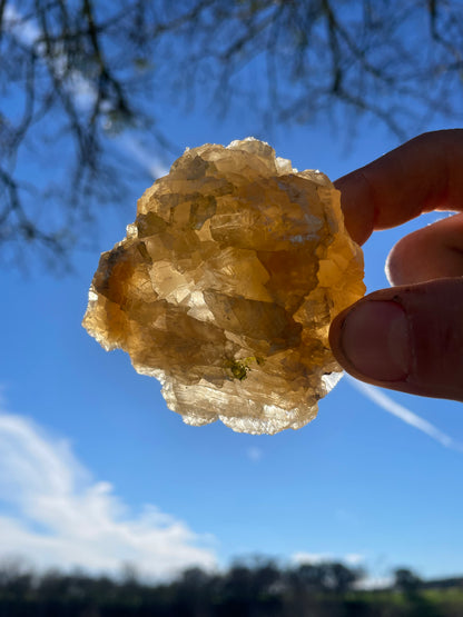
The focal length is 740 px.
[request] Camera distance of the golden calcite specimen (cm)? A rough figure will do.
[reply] 14 cm
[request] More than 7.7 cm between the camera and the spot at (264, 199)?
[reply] yes
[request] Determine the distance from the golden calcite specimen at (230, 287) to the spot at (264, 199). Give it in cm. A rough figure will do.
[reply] 2 cm
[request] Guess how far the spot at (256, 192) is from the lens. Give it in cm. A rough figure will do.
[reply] 14 cm
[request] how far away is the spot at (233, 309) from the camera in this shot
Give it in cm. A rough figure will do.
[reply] 14 cm
